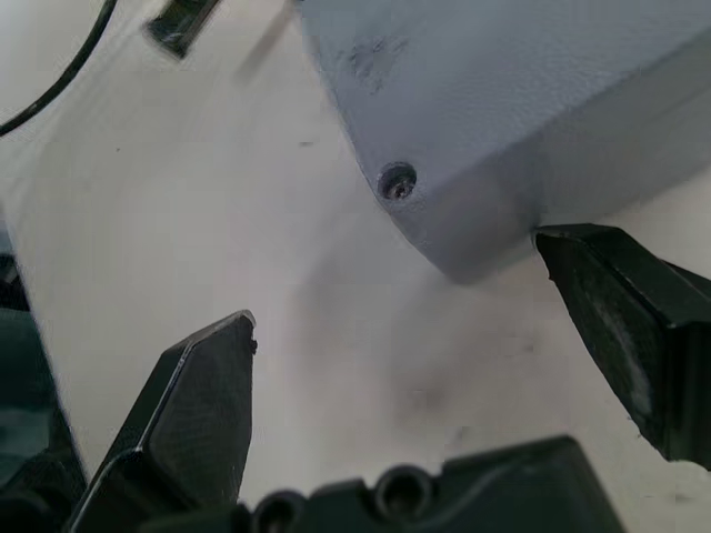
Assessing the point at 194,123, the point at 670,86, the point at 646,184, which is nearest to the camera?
the point at 670,86

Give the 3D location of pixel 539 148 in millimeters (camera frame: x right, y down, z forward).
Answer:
(31, -19, 73)

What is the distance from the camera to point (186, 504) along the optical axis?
66mm

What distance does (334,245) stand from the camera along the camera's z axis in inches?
5.13

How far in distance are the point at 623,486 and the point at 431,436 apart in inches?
1.57

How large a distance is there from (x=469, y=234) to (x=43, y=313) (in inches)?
5.94

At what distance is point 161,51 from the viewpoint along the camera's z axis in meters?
0.18

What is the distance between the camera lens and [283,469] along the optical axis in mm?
107

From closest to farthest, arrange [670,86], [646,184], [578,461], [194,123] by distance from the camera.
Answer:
[578,461] → [670,86] → [646,184] → [194,123]

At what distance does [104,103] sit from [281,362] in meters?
0.14

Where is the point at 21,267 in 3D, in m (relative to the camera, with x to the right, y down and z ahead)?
(-0.131, 0.002, 0.167)

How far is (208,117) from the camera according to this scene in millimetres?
166

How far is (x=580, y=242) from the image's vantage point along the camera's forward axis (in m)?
0.08

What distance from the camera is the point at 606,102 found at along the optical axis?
67mm

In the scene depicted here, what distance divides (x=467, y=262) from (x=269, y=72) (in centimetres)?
10.9

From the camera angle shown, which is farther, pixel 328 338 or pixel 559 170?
pixel 328 338

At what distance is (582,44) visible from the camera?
6.7cm

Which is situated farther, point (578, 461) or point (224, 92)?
point (224, 92)

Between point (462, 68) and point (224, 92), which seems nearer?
point (462, 68)

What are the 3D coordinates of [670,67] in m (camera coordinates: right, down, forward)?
(0.047, -0.029, 0.064)

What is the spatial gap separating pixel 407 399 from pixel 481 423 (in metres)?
0.02

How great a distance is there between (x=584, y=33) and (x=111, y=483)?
0.10 m

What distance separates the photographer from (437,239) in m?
0.09
